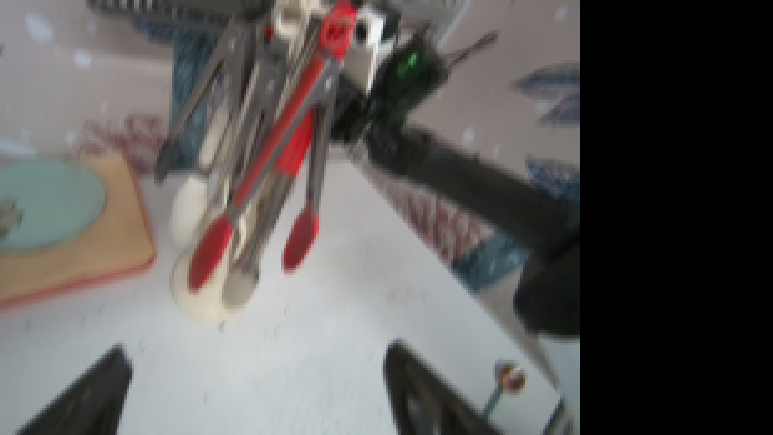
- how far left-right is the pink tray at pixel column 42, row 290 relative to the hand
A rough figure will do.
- 30 centimetres left
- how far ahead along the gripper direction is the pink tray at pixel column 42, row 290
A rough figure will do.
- 22 centimetres
